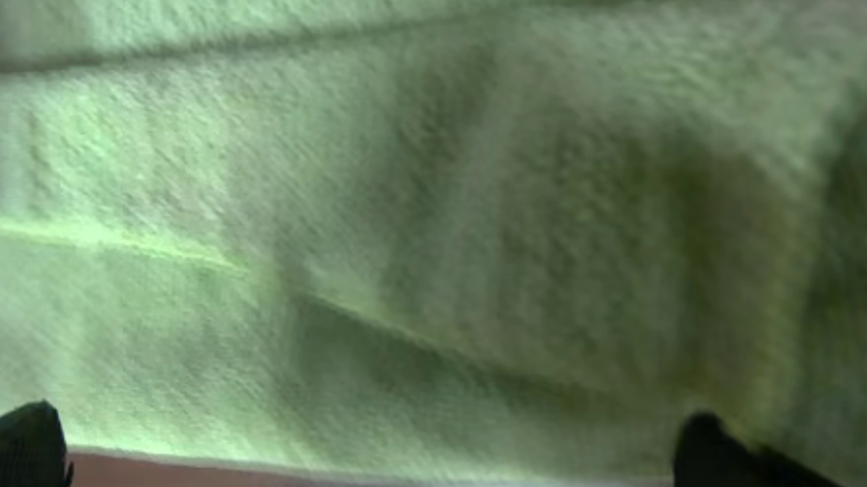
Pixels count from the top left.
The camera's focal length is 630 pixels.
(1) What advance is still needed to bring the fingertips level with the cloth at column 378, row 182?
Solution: 4.2 centimeters.
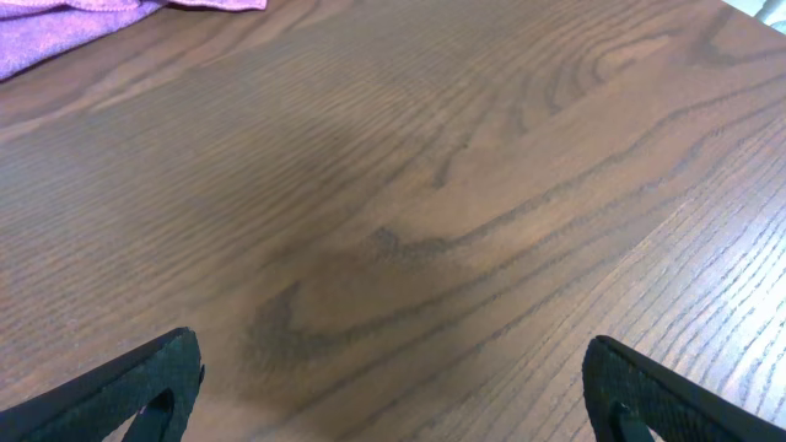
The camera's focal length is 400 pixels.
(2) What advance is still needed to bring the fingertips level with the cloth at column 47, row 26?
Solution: 22.7 centimeters.
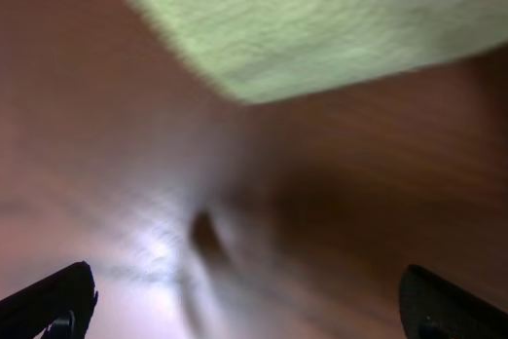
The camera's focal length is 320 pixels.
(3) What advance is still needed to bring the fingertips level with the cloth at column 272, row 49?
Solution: 5.8 centimeters.
